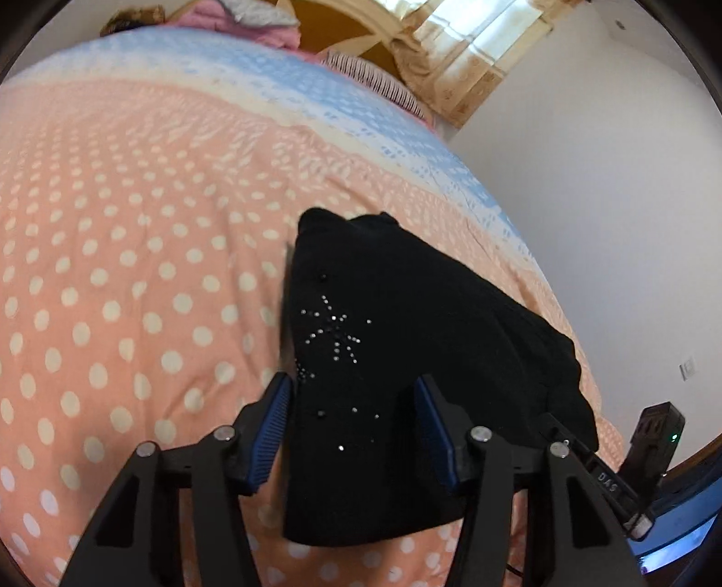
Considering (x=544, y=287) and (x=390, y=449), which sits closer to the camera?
(x=390, y=449)

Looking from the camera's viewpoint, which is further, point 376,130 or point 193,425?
point 376,130

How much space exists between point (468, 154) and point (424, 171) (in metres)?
1.578

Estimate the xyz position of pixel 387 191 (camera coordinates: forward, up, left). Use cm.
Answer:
(29.3, 11.3, -2.9)

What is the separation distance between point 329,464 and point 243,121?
1.015ft

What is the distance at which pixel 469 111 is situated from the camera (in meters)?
1.508

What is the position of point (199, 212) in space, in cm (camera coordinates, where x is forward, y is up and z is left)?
(14.2, 5.0, 9.6)

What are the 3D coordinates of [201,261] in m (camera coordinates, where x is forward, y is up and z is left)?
(0.126, 0.017, 0.081)

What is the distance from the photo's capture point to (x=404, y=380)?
12.4cm

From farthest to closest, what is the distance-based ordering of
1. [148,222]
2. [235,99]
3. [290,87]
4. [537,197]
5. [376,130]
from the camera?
[537,197]
[376,130]
[290,87]
[235,99]
[148,222]

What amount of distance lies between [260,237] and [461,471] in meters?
0.154

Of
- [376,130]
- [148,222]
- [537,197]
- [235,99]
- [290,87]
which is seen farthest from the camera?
[537,197]

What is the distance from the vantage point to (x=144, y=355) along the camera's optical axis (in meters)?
0.085

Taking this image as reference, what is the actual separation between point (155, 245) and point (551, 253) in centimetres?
158.6

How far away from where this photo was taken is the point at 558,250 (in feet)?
3.903

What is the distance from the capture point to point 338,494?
3.28 inches

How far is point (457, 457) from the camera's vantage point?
0.219 ft

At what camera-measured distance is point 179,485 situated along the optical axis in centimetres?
5.2

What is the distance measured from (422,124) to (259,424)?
56.29 inches

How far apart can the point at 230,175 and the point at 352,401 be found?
0.579ft

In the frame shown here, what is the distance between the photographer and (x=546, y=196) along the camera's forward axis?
4.141 feet

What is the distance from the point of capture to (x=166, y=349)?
93 mm
